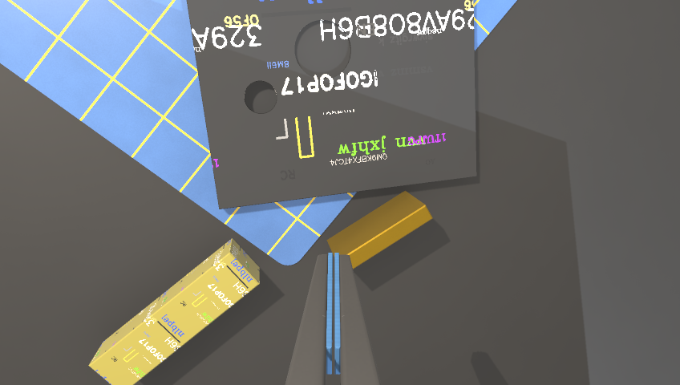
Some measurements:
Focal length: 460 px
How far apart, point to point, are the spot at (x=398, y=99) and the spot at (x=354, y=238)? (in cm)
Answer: About 10.2 cm
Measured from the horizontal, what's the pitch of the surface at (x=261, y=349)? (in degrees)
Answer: About 0 degrees
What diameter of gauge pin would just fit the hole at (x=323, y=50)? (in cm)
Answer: About 3.8 cm
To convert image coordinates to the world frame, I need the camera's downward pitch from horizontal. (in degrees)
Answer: About 74 degrees
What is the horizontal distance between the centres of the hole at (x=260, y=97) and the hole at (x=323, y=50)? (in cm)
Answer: About 5.2 cm
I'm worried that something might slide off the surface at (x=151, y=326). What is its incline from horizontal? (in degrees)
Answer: About 0 degrees
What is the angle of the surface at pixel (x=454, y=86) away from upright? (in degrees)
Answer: About 90 degrees
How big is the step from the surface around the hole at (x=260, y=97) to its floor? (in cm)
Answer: About 0.9 cm
